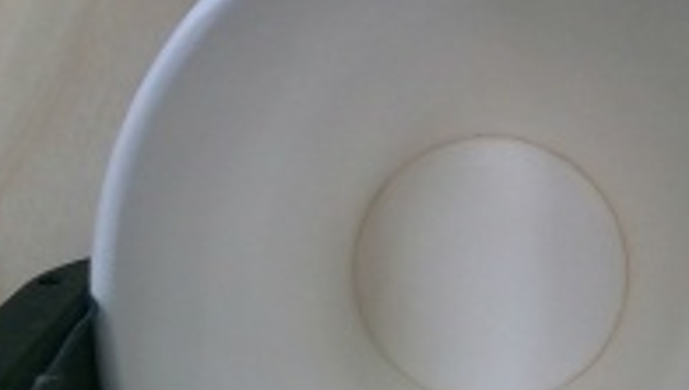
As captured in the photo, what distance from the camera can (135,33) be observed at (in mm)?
215

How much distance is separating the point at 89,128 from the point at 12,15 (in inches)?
1.71

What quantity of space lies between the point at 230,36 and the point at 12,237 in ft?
0.465

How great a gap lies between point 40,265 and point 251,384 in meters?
0.123

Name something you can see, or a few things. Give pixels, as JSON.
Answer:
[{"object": "cup", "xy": [479, 282]}]

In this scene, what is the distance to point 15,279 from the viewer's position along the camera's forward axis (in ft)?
0.629

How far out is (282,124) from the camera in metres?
0.087

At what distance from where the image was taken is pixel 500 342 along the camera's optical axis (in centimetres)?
10.2

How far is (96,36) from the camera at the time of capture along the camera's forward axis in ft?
0.705

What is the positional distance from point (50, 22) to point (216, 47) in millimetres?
159

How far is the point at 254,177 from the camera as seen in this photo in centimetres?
8.9

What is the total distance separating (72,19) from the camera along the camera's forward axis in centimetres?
21.7

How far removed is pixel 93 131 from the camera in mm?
205

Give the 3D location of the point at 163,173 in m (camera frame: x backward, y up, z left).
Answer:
(-0.081, 0.002, 0.019)

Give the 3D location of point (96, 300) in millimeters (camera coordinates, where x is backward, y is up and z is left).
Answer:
(-80, -11, 26)
